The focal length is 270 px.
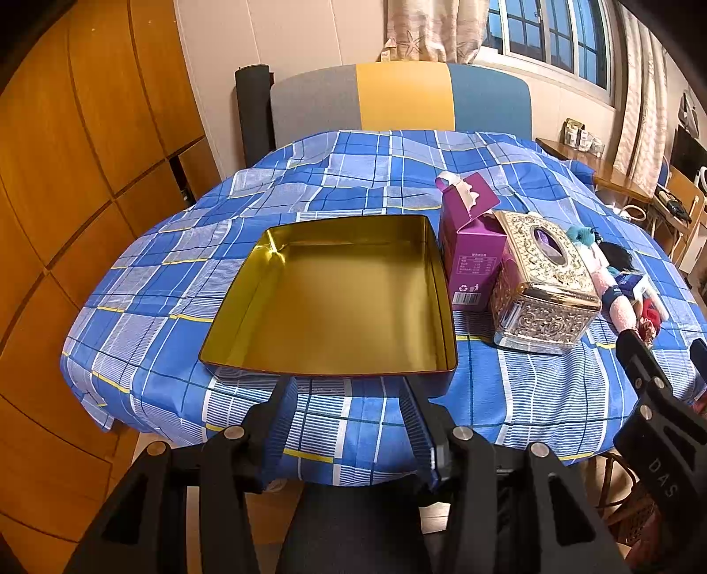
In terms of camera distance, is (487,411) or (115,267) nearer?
(487,411)

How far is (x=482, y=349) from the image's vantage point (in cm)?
28.8

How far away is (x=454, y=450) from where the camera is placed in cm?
7.0

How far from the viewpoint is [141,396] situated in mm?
313

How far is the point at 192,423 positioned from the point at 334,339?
22.0 centimetres

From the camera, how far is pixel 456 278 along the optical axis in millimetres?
292

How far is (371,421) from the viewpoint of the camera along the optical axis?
25.7cm

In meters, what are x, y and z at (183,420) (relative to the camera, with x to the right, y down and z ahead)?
(-0.219, 0.149, 0.293)

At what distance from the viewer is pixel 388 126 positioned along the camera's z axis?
895 millimetres

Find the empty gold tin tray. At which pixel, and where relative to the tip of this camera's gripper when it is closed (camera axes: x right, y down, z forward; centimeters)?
(336, 305), offset (-1.4, -3.9, 23.8)

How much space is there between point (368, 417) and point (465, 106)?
3.777 ft

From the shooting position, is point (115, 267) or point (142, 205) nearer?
point (115, 267)

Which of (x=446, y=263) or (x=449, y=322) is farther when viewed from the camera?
(x=446, y=263)

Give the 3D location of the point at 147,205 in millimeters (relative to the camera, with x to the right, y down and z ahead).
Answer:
(-832, -428, 848)

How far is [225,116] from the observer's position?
1097 millimetres

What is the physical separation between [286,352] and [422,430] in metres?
0.270

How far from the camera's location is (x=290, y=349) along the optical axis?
13.08 inches

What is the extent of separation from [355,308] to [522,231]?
239 mm
